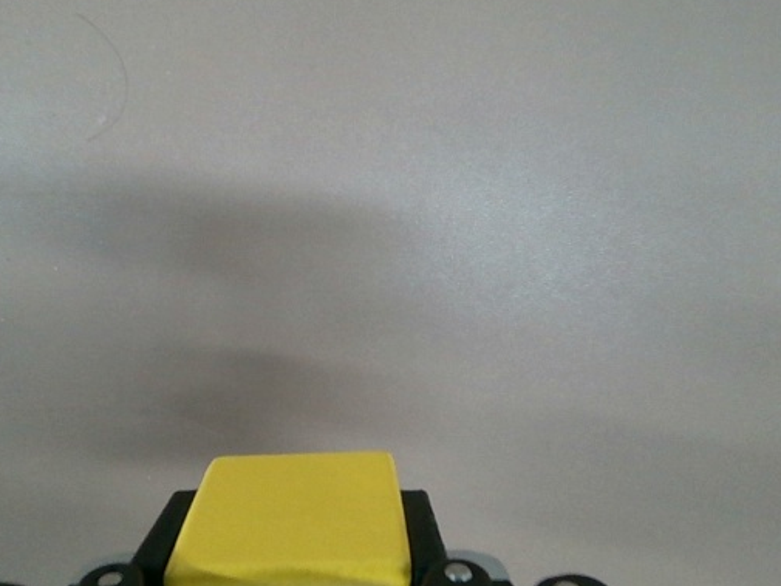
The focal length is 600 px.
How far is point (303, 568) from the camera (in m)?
0.117
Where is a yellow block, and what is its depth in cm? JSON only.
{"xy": [289, 569], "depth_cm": 11.7}
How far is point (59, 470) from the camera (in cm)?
29.8
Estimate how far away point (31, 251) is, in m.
0.286
